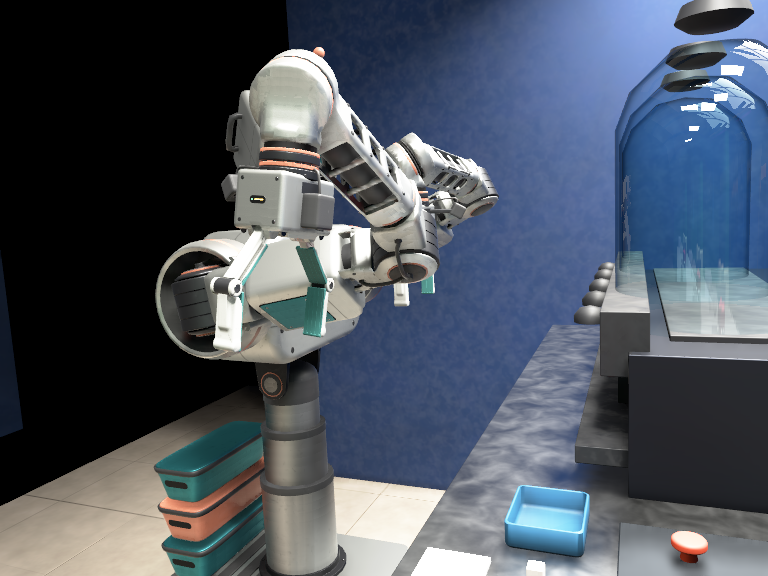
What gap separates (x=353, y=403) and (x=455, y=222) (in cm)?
181.0

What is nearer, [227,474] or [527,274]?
[227,474]

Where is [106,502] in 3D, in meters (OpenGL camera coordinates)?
(-1.349, -1.043, -3.045)

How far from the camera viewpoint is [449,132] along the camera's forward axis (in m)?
2.749

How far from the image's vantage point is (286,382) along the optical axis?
128.6 cm

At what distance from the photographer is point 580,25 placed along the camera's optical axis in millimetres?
2497

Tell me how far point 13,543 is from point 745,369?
2952mm

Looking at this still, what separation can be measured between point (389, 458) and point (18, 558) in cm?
163.2

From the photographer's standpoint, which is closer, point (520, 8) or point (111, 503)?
point (520, 8)

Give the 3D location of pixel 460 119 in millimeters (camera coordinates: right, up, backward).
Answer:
(333, 733, -2724)

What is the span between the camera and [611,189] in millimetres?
2536

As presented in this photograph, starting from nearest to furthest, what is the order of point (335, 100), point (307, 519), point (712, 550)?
point (335, 100) → point (712, 550) → point (307, 519)

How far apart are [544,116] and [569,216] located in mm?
427

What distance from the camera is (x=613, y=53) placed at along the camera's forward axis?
2.466 metres

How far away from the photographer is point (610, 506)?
3.006ft

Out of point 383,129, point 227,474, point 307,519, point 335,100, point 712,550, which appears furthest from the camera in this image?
point 383,129

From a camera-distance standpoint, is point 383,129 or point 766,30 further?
point 383,129

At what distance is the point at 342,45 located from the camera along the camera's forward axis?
287.8 cm

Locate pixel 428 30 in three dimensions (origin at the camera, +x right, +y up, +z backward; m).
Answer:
(0.194, 1.120, -2.723)

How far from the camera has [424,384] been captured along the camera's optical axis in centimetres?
295.5

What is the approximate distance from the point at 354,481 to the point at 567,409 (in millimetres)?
2002

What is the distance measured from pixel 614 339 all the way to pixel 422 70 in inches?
82.77

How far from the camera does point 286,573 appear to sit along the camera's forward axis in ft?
4.412
